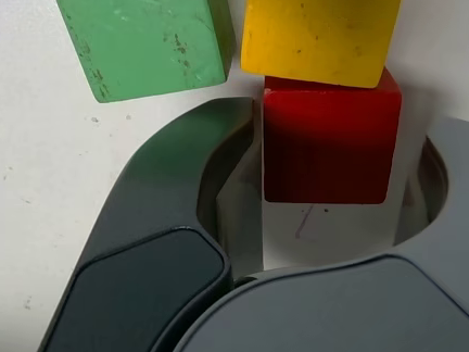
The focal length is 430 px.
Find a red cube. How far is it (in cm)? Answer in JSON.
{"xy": [329, 134], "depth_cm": 12.3}
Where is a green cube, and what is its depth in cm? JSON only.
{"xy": [143, 5], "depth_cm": 11.3}
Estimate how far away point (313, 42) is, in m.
0.116
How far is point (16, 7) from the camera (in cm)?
15.1
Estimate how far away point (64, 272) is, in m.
0.216
